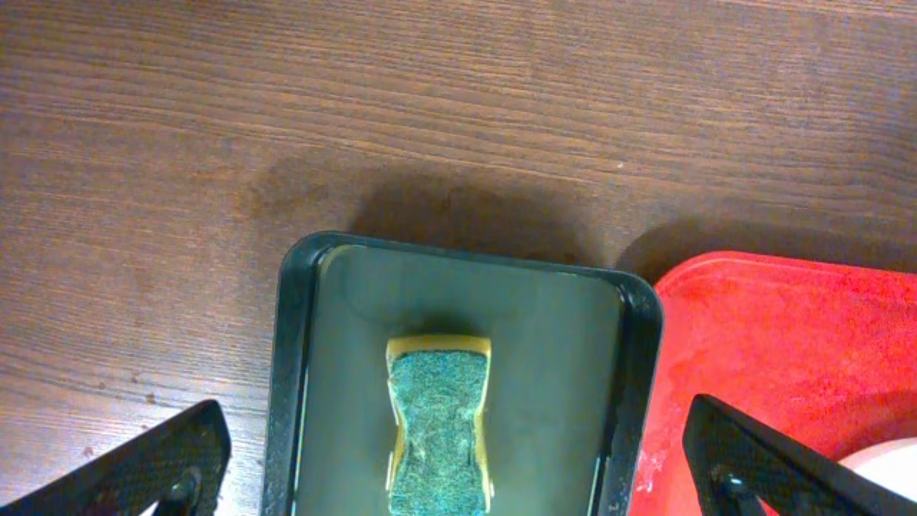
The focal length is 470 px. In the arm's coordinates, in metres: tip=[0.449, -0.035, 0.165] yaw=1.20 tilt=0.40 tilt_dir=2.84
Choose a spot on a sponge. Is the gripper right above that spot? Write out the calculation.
Sponge: pixel (437, 482)
Where the gripper would land: (467, 302)
Error right in the picture ≈ -0.015 m
Error up in the picture ≈ -0.092 m
Picture right, in the arm's axes = (cos(yaw), sin(yaw)) = (cos(1.20), sin(1.20)) = (0.362, 0.932)
Picture up, in the arm's axes = (-sin(yaw), cos(yaw)) = (-0.932, 0.362)
Move = error right * picture right + error up * picture up = -0.015 * (0.362, 0.932) + (-0.092) * (-0.932, 0.362) = (0.080, -0.047) m
Target = tip + move = (0.449, -0.035) + (0.080, -0.047) = (0.529, -0.082) m
Distance to move = sqrt(0.080^2 + (-0.047)^2) = 0.093 m
Lined up (within 0.02 m)? 0.093 >= 0.02, so no
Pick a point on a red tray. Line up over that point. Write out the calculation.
Red tray: pixel (791, 338)
Where the gripper would land: (467, 302)
Error right in the picture ≈ 0.186 m
Error up in the picture ≈ -0.019 m
Picture right, in the arm's axes = (cos(yaw), sin(yaw)) = (cos(1.20), sin(1.20)) = (0.362, 0.932)
Picture up, in the arm's axes = (-sin(yaw), cos(yaw)) = (-0.932, 0.362)
Move = error right * picture right + error up * picture up = 0.186 * (0.362, 0.932) + (-0.019) * (-0.932, 0.362) = (0.085, 0.166) m
Target = tip + move = (0.449, -0.035) + (0.085, 0.166) = (0.534, 0.131) m
Distance to move = sqrt(0.085^2 + 0.166^2) = 0.186 m
Lined up before the move (within 0.02 m)? 0.186 >= 0.02, so no
